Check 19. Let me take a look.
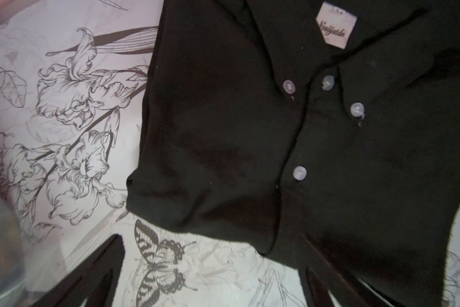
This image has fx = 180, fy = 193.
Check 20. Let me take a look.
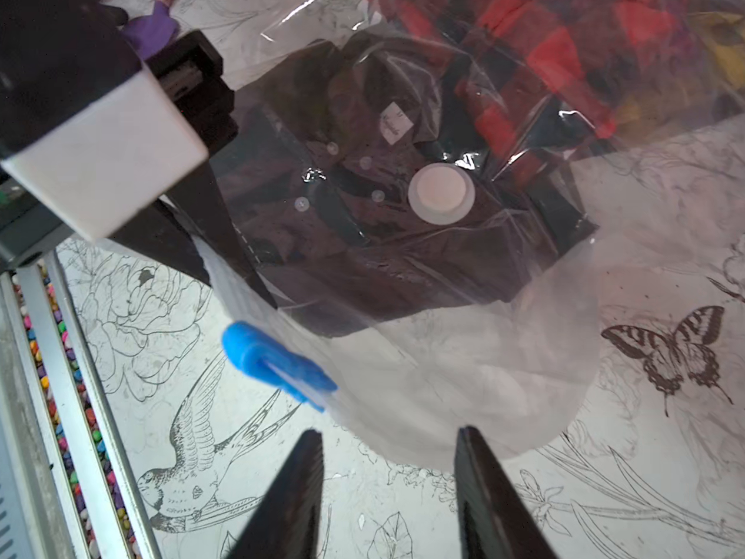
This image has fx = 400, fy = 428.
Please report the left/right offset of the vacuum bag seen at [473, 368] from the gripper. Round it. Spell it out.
Right seven centimetres
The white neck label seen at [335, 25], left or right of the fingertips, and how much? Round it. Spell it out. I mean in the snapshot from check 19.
Right eleven centimetres
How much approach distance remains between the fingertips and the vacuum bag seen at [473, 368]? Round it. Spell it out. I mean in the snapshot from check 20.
Eighteen centimetres
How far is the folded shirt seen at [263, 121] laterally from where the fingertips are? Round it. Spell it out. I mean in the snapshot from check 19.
Right five centimetres
